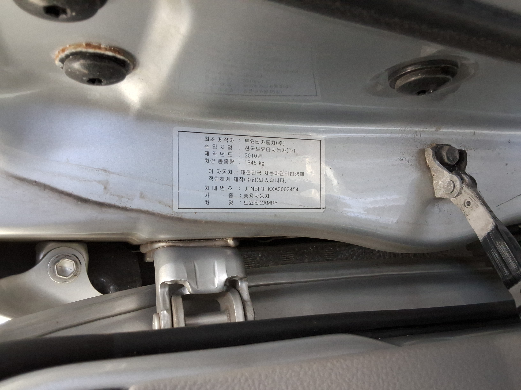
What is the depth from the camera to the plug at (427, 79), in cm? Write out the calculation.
Edges: (389, 86), (458, 68)
Physical span parallel to the image plane ≈ 3.4 cm
Apparent span = √((458 - 389)² + (86 - 68)²) = 71 px
Focal length ≈ 420 px
Depth = focal length × physical span / apparent span = 420 × 3.4 / 71 = 20.1 cm
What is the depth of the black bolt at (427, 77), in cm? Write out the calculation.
Edges: (389, 85), (458, 68)
Physical span parallel to the image plane ≈ 3.4 cm
Apparent span = √((458 - 389)² + (85 - 68)²) = 71 px
Depth = focal length × physical span / apparent span = 420 × 3.4 / 71 = 20.1 cm
